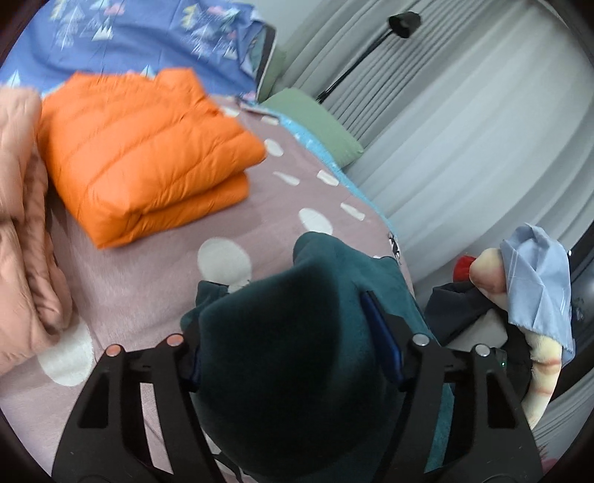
Estimate depth: the point at (384,178). I need it in centimeters. Roughly is fine. Don't use digits.
one hundred centimetres
What distance separates the point at (443,256) from the camera (centimeters)? Roughly is fine. Don't use digits.
eighty-six centimetres
distance from camera to the point at (110,262) (centimeters)? Roughly is fine. Don't use digits.
seventeen centimetres
Can you see whether the point at (447,272) or the point at (300,197) is farther from the camera?
the point at (447,272)
distance from camera to the point at (360,203) (centimeters)? Roughly is fine. Don't use digits.
sixty-two centimetres
what is distance of the point at (266,274) to the camera
I need it in centimeters. Roughly is fine. Don't use digits.
twenty-eight centimetres
